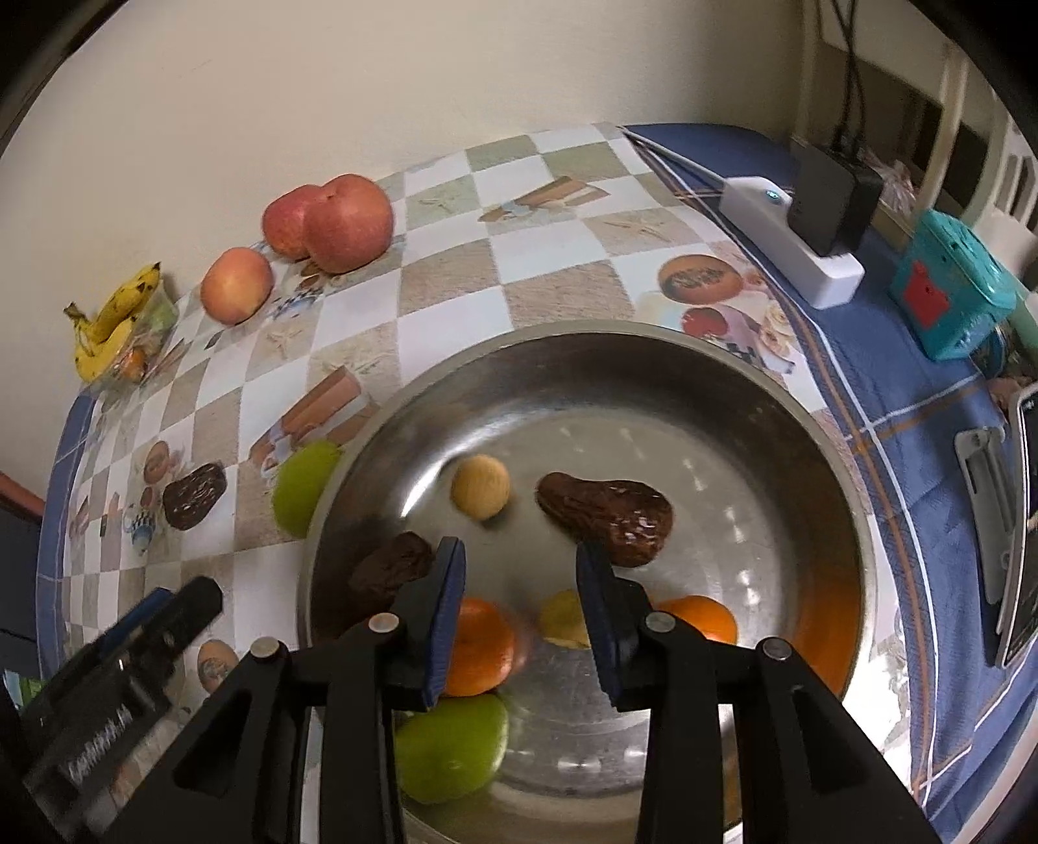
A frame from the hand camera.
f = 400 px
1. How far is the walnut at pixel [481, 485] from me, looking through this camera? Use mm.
Approximately 169 mm
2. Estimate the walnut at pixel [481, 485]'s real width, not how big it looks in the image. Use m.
Approximately 0.028 m
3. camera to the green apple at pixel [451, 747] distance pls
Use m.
Approximately 0.107 m
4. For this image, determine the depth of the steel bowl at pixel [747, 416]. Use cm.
Approximately 15.1 cm
